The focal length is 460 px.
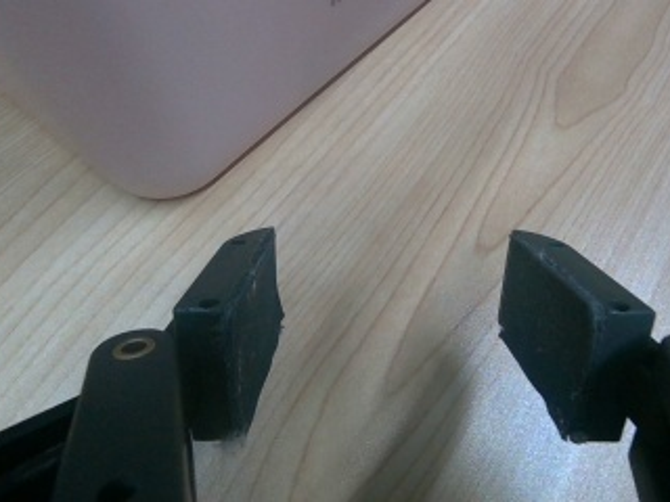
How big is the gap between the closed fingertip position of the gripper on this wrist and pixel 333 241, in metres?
0.029

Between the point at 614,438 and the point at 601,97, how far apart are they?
133 millimetres

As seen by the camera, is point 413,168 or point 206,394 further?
point 413,168

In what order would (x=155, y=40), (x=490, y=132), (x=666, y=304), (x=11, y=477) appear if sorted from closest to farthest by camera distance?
(x=11, y=477) → (x=155, y=40) → (x=666, y=304) → (x=490, y=132)

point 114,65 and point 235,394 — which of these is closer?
point 235,394

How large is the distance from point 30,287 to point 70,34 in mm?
75

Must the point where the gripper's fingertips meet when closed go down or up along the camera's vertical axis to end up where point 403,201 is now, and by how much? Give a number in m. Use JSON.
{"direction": "up", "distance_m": 0.023}

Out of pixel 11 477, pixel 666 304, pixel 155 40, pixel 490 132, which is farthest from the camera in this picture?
pixel 490 132

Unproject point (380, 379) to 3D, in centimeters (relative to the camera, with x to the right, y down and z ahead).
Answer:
(1.2, 3.3, 11.7)

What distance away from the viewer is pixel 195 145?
5.01 inches

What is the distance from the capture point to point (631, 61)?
16.9cm

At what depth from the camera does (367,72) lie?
0.556 ft

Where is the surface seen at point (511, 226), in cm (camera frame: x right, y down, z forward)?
(5.4, -0.7, 13.7)

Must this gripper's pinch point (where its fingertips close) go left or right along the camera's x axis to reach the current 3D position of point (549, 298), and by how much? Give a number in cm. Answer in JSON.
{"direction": "right", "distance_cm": 2.5}

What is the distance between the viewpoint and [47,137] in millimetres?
158

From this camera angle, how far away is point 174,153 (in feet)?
0.412

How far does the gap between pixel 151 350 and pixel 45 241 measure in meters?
0.095

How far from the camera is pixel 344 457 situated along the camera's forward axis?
0.109 meters

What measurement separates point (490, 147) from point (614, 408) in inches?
3.95

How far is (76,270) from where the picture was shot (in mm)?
134

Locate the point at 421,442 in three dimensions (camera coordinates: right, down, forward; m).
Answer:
(0.021, 0.047, 0.110)

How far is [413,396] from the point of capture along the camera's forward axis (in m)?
0.115

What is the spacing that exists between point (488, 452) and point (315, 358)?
4.9 cm

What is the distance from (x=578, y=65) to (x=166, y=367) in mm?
179

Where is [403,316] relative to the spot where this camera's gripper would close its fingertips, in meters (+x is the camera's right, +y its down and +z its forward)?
(0.006, 0.011, 0.012)

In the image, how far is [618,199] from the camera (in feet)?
0.461

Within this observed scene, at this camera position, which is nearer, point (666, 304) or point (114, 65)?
point (114, 65)
